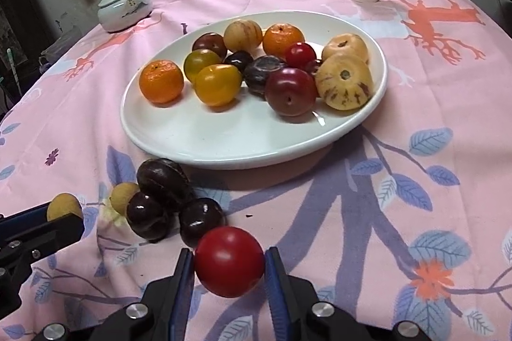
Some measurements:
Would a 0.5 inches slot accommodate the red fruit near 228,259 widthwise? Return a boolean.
false

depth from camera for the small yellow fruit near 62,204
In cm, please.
16

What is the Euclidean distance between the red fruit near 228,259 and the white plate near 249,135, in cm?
13

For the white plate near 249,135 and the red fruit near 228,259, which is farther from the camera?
white plate

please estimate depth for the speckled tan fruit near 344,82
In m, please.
0.19

